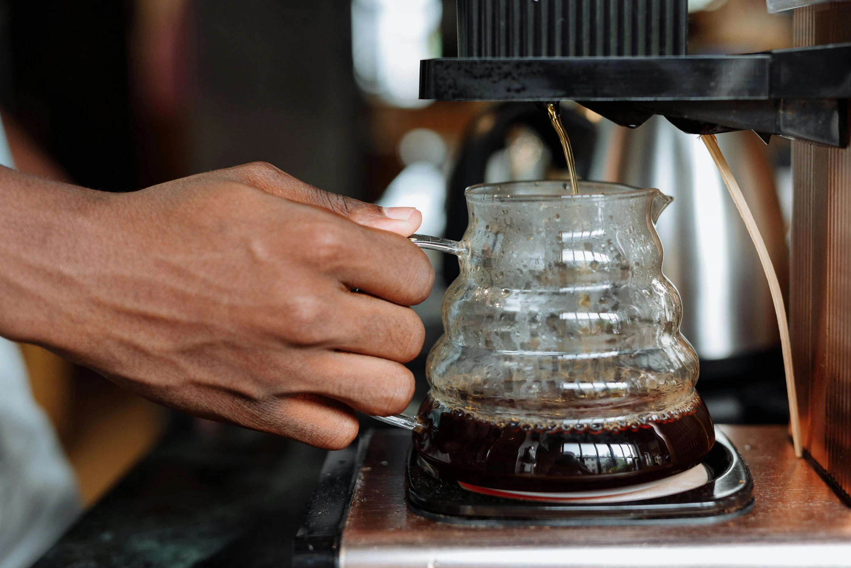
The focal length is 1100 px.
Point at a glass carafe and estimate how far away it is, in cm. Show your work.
Pixel: (562, 345)
Edge pixels: (559, 181), (562, 488)
Size in pixels = √((562 − 559)² + (488 − 181)²) = 307 px
Real size ≈ 12.3 cm
Distance = focal length × real size ÷ size in pixels = 1100 × 12.3 ÷ 307 = 44.1 cm
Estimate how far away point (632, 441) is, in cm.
42.5
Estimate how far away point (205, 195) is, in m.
0.43
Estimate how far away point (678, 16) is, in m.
0.42
